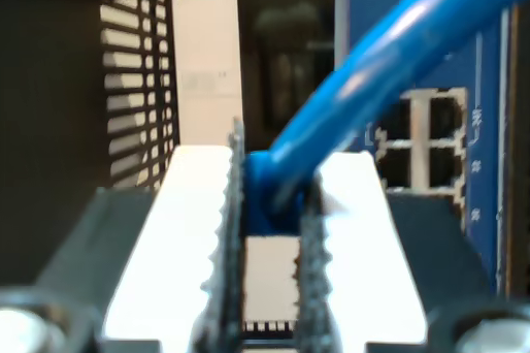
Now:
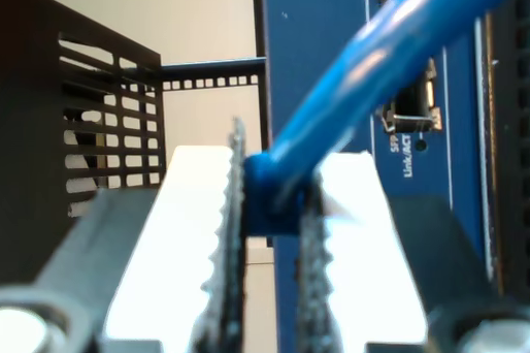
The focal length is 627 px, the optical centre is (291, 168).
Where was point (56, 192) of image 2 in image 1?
[96, 88]
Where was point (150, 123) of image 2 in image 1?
[159, 25]
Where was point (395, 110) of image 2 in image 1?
hidden
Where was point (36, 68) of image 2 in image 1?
out of view
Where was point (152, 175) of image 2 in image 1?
[163, 79]
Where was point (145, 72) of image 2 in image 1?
out of view
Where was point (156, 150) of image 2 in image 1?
[166, 54]
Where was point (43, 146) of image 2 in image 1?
[86, 44]
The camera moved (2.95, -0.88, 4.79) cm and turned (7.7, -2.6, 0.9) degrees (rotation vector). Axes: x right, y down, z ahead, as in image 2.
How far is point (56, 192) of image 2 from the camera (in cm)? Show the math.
In image 1: (96, 88)
Lens distortion: small
Without the rotation = (96, 88) rotated by (-7.7, 2.6, -0.9) degrees = (128, 176)
Disparity in x = 128 - 56 = 72 px
Pixels from centre = 128 - 291 = -163 px
Depth = (focal length * move right - pixels from centre * move ahead) / disparity = (627 * 2.95 - (-163) * 4.79) / 72 = (1849.65 - (-780.77)) / 72 = 2630.42 / 72 = 36.5 cm
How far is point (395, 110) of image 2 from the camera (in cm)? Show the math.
In image 1: hidden, so can't triangulate
Estimated depth: about 14.0 cm
